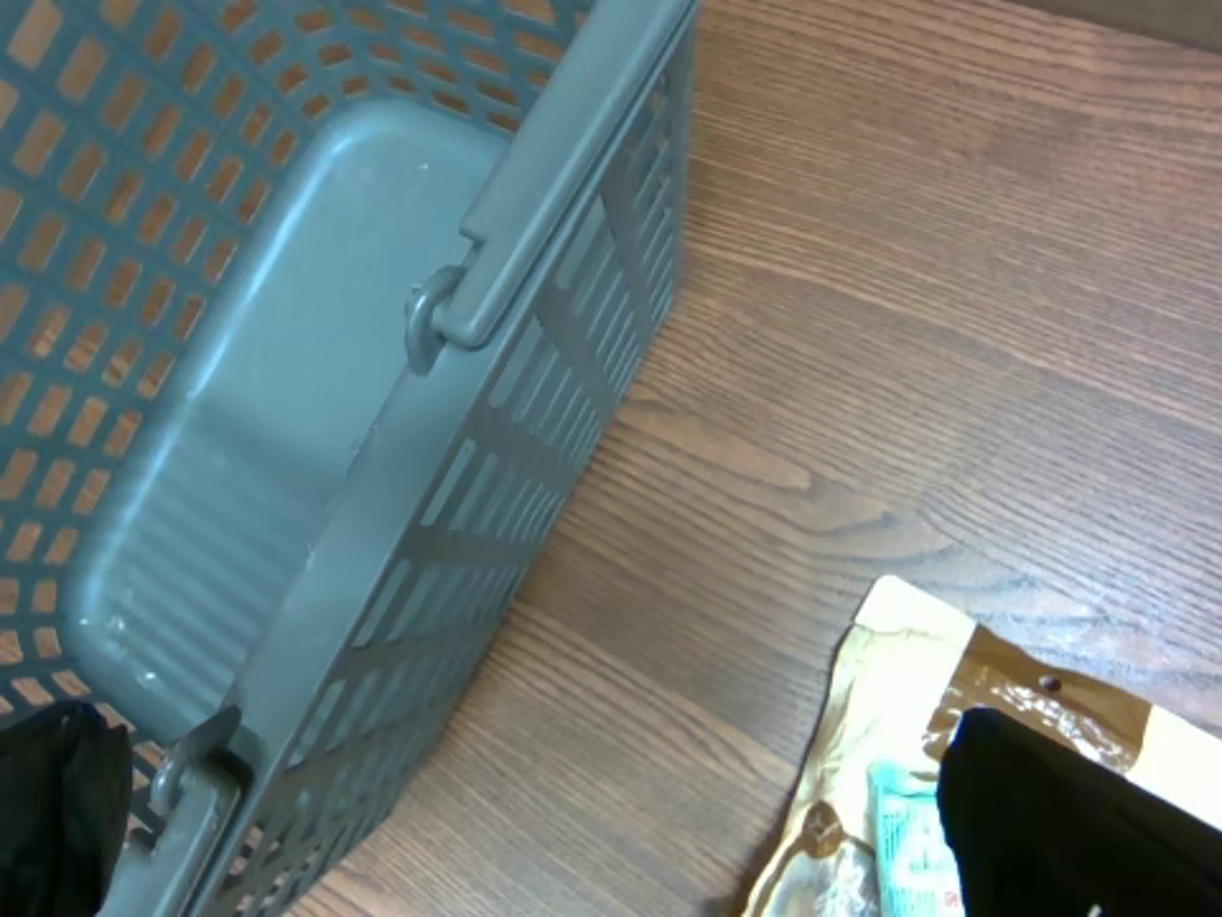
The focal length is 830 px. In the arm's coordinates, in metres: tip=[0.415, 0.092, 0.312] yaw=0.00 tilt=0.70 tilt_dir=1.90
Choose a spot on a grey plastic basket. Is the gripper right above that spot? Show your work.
Grey plastic basket: at (184, 278)
Where the gripper would land: (678, 659)
Gap right in the image: about -0.249 m
Gap up in the image: about 0.193 m
Image right, in the arm's axes = (cos(yaw), sin(yaw)) = (cos(0.00), sin(0.00)) = (1.000, 0.000)
Image up, in the arm's axes = (-sin(yaw), cos(yaw)) = (0.000, 1.000)
Move = gap right * image right + gap up * image up = -0.249 * (1.000, 0.000) + 0.193 * (0.000, 1.000) = (-0.249, 0.193) m
New position = tip + move = (0.415, 0.092) + (-0.249, 0.193) = (0.166, 0.285) m
Distance to move = sqrt((-0.249)^2 + 0.193^2) = 0.315 m
Lined up (within 0.02 m)? 0.315 >= 0.02, so no
